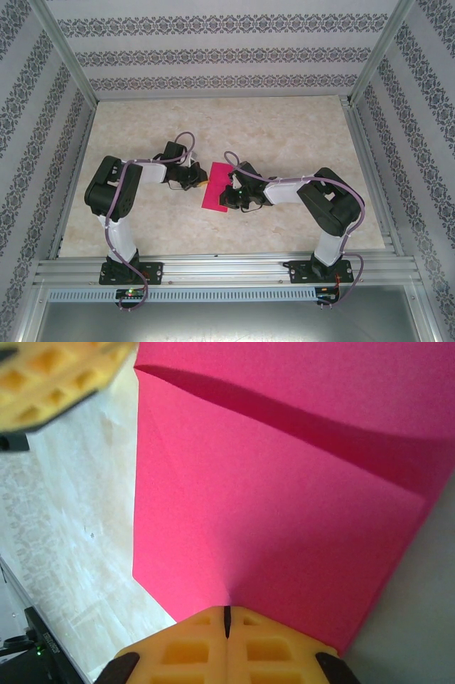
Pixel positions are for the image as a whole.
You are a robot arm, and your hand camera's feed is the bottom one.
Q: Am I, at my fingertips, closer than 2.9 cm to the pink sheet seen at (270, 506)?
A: nope
